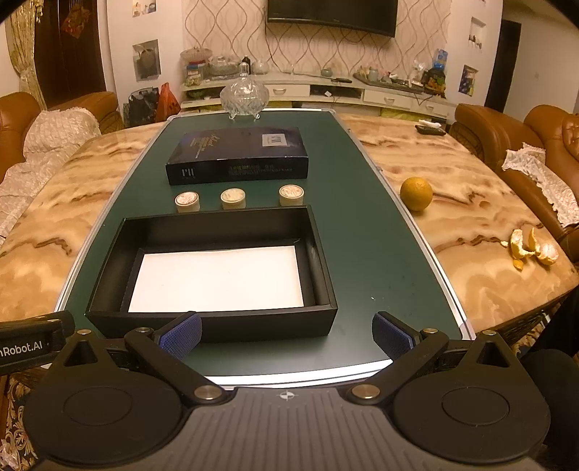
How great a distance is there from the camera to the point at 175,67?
1.71 meters

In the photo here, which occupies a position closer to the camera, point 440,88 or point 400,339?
point 400,339

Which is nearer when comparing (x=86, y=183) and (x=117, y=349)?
(x=117, y=349)

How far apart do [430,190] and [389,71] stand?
2.27 meters

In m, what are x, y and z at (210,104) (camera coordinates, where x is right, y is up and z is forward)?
(-0.576, 1.092, 1.780)

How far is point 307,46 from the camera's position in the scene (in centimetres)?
179.7

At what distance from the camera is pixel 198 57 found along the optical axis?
162.3 centimetres

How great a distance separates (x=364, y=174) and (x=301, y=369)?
1.378 ft

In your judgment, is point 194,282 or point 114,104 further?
point 114,104

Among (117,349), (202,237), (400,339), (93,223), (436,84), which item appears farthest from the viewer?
(436,84)

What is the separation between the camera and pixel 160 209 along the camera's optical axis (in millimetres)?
434

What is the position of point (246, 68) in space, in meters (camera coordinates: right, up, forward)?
(-0.120, 0.533, 0.663)

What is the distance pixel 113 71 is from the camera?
1593 millimetres

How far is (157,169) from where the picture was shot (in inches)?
21.06

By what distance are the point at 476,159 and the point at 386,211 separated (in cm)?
60.1

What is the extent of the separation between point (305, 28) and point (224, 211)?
222.6 centimetres

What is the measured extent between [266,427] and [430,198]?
1.611 feet

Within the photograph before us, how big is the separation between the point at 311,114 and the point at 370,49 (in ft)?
5.91

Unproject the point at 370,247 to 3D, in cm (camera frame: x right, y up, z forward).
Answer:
(12.2, 0.3, 38.5)

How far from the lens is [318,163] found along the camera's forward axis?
555mm

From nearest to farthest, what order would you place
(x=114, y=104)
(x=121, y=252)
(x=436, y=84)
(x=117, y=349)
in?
1. (x=117, y=349)
2. (x=121, y=252)
3. (x=114, y=104)
4. (x=436, y=84)

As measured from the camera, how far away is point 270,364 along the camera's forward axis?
26.2cm

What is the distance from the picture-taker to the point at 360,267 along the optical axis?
0.36 meters
